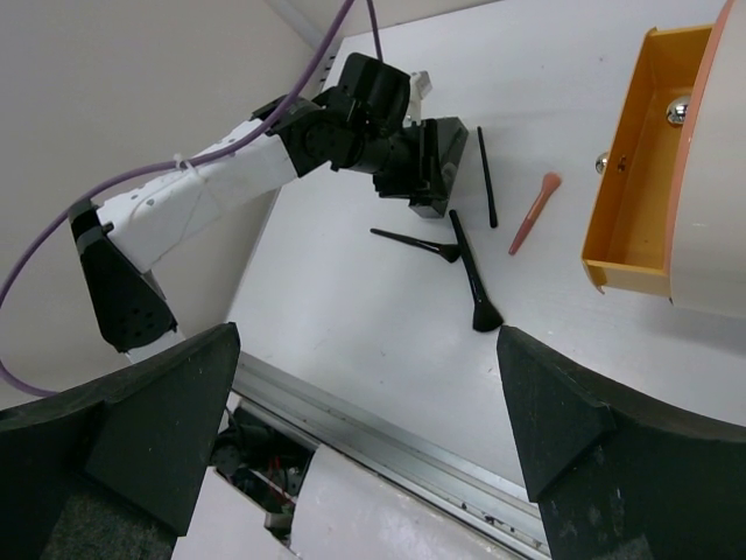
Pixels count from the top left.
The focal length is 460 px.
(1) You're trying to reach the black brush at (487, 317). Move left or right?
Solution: Right, as far as I can tell.
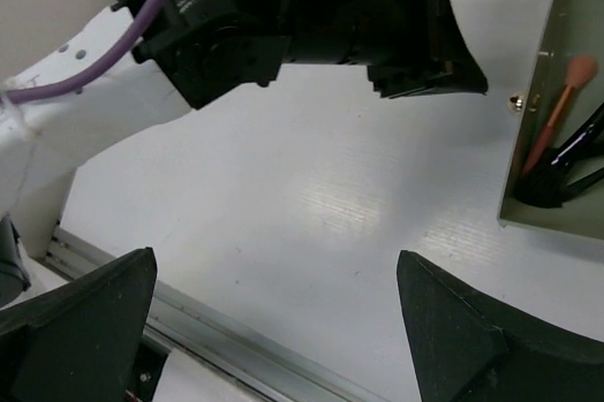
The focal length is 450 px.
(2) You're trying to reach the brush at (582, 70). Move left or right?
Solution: Right, as far as I can tell.
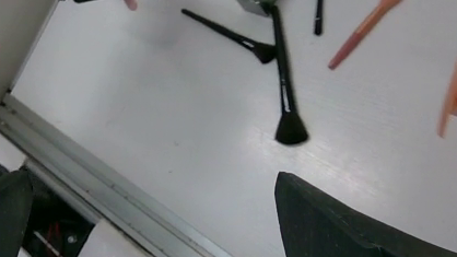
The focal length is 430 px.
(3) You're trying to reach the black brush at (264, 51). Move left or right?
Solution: Right, as far as I can tell.
